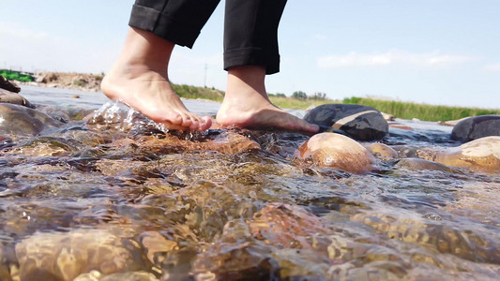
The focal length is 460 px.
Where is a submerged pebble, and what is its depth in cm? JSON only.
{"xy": [337, 153], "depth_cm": 72.6}
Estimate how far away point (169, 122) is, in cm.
87.8
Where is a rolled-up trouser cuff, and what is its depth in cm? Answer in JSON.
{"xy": [163, 25], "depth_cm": 86.3}
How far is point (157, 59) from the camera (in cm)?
93.2
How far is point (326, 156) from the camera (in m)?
0.72
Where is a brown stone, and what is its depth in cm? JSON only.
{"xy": [212, 144], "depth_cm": 77.0}
